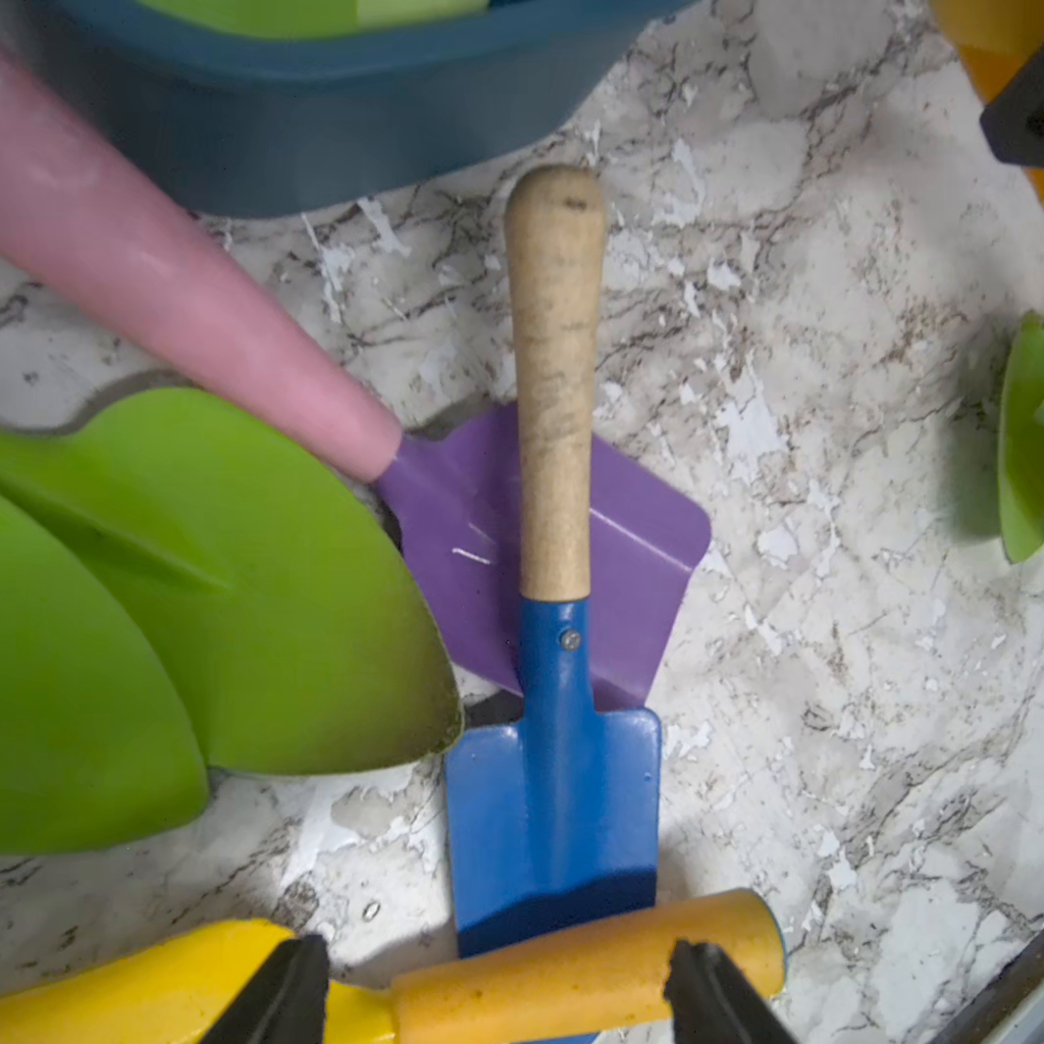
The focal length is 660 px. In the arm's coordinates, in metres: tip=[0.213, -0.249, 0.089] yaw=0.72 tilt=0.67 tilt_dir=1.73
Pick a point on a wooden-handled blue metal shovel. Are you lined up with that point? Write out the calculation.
Wooden-handled blue metal shovel: pixel (548, 778)
Spot straight below the gripper: (374, 837)
Gap right in the picture ~ 0.042 m
Gap up in the picture ~ 0.014 m
Picture right, in the arm's axes = (cos(yaw), sin(yaw)) = (cos(0.72), sin(0.72)) = (0.752, 0.659)
Picture up, in the arm's axes = (-sin(yaw), cos(yaw)) = (-0.659, 0.752)
Move = gap right * picture right + gap up * picture up = 0.042 * (0.752, 0.659) + 0.014 * (-0.659, 0.752) = (0.022, 0.038) m
New position = tip + move = (0.213, -0.249) + (0.022, 0.038) = (0.235, -0.211) m
Length of the move = sqrt(0.022**2 + 0.038**2) = 0.044 m
Lined up (within 0.02 m)? 0.044 >= 0.02, so no
